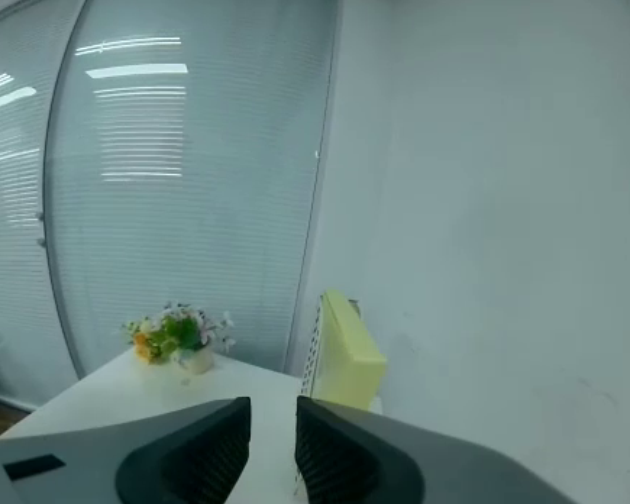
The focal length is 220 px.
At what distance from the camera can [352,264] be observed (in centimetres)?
95.9

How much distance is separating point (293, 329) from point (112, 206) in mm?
917

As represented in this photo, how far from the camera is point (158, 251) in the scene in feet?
2.309

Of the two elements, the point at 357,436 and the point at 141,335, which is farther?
the point at 141,335

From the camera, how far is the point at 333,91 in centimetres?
81.7

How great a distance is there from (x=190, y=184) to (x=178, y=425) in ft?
2.763

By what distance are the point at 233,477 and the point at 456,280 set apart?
660 millimetres

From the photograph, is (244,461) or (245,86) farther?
(245,86)

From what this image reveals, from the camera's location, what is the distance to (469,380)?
0.451 metres

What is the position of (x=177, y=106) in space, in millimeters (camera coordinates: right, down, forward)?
(-473, -558, 645)

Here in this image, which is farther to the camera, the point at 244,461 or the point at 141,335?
the point at 141,335

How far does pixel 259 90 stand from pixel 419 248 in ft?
2.664

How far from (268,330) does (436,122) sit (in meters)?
1.034

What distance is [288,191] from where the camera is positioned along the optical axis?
2.800 feet

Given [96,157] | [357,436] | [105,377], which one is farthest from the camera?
[96,157]

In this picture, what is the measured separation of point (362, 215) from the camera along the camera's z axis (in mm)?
938

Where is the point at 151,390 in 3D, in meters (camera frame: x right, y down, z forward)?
(-0.403, 0.340, 0.381)

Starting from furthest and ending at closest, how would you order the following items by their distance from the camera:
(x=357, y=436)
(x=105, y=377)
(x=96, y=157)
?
(x=96, y=157), (x=105, y=377), (x=357, y=436)

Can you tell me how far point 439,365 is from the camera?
0.550m

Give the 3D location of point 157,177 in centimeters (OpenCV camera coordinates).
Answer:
(-55.9, -29.4, 66.3)

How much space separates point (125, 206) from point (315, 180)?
0.742m

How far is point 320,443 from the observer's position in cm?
7.2

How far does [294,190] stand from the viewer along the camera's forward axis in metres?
0.861
